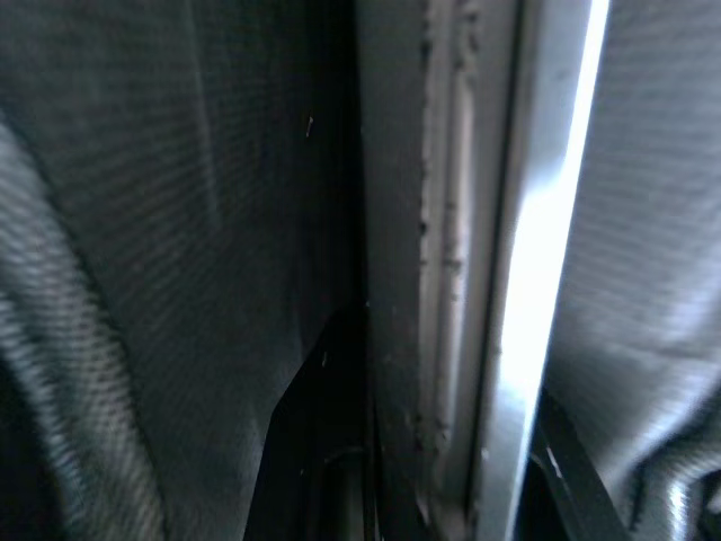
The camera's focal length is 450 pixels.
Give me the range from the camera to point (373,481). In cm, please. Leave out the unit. 6.3
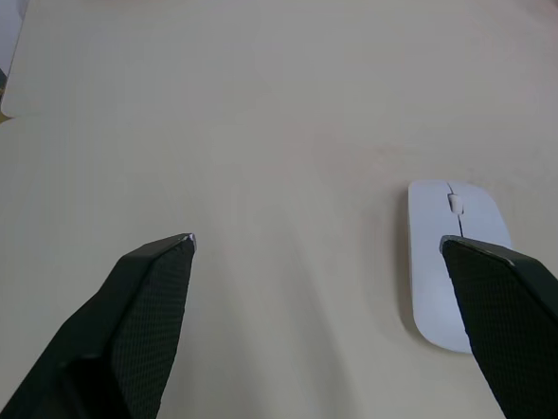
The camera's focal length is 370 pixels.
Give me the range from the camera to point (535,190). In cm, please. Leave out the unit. 24.6
